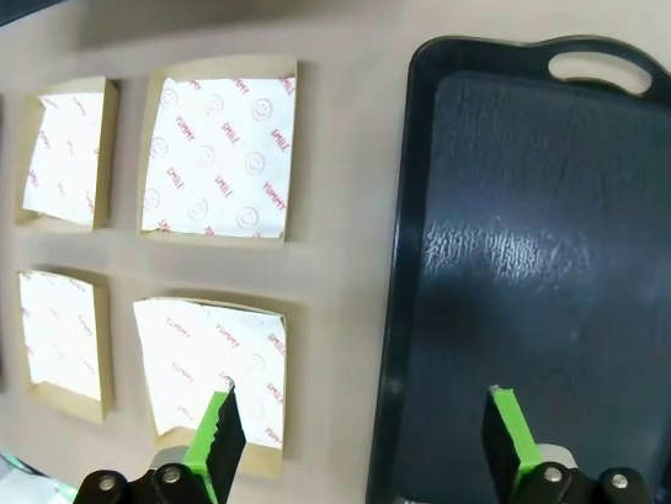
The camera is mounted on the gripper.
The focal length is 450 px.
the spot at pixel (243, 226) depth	14 inches
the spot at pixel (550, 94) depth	11 inches
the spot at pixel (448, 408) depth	13 inches
